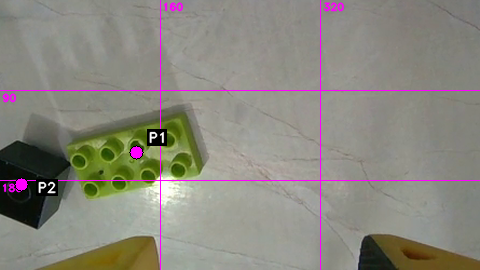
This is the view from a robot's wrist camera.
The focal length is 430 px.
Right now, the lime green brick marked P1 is 12.8 centimeters from the gripper tips.
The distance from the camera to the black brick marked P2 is 20.8 centimeters.
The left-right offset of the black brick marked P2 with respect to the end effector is 11.7 centimeters to the left.
